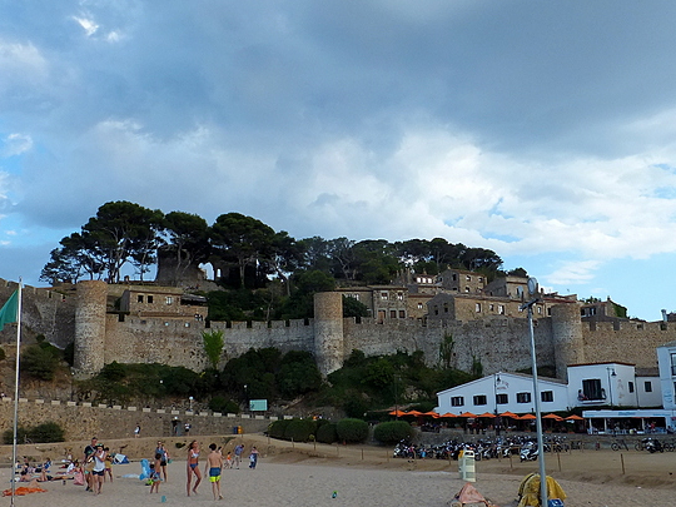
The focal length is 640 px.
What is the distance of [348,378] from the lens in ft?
146

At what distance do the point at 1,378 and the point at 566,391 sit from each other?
3363 centimetres

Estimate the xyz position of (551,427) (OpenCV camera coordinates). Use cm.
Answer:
(1123, 917, 3287)

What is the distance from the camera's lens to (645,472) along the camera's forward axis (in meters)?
18.1

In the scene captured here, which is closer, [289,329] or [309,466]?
[309,466]

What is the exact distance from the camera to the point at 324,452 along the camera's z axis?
3001 cm

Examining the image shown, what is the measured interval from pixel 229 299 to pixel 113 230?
12134 mm

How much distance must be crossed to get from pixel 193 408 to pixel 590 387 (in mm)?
24860

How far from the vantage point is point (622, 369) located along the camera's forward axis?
3626 cm

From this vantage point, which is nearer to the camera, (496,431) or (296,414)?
(496,431)

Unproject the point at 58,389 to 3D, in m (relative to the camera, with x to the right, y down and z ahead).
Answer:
(-17.44, 8.58, 40.62)

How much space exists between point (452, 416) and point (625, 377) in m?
10.7

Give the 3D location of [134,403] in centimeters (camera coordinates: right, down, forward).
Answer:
(-1296, 964, 4124)

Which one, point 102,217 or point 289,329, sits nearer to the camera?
point 289,329

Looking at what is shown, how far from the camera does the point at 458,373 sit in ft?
151

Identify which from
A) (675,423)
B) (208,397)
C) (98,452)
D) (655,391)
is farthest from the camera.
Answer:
(208,397)

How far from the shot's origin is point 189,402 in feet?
142

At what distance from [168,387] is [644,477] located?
109 feet

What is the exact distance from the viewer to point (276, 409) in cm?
4347

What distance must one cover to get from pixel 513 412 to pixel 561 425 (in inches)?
124

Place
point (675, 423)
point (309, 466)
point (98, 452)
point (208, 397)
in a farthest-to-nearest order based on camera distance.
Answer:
1. point (208, 397)
2. point (675, 423)
3. point (309, 466)
4. point (98, 452)

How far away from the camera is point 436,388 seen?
1725 inches

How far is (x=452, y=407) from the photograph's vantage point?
124 ft
